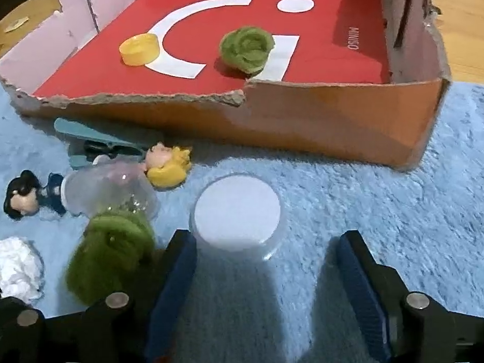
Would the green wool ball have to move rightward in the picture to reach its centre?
yes
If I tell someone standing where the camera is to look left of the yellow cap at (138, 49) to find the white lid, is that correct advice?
no
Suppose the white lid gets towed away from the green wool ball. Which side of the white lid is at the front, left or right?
right
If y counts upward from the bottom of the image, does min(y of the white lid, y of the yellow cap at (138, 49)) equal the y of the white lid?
yes
